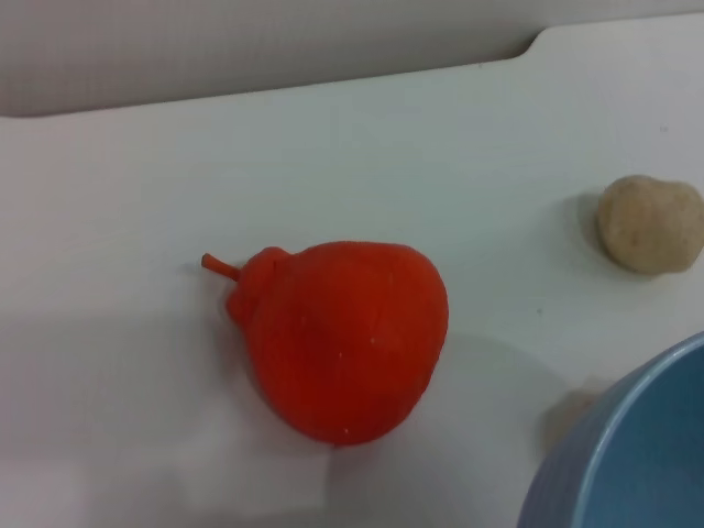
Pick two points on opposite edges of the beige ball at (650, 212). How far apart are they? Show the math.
Physical size ≈ 5.2 cm
Opposite edges: (650, 177), (650, 274)
Size in pixels = 274 - 177 = 97 px
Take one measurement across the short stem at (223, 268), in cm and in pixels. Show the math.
Physical size ≈ 1.7 cm
Opposite edges: (203, 258), (239, 277)
Size in pixels = √((239 - 203)² + (277 - 258)²) = 41 px
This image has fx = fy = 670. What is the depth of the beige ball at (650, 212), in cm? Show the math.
Depth = focal length · physical size / size in pixels = 670 · 5.2 / 97 = 35.9 cm
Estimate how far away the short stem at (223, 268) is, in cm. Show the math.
Depth = focal length · physical size / size in pixels = 670 · 1.7 / 41 = 27.8 cm
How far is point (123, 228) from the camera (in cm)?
29.1
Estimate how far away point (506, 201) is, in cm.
37.6
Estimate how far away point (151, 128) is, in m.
0.324
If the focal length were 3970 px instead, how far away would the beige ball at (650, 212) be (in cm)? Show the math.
Depth = focal length · physical size / size in pixels = 3970 · 5.2 / 97 = 212.8 cm
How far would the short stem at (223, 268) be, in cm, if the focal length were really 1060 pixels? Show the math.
Depth = focal length · physical size / size in pixels = 1060 · 1.7 / 41 = 44.0 cm
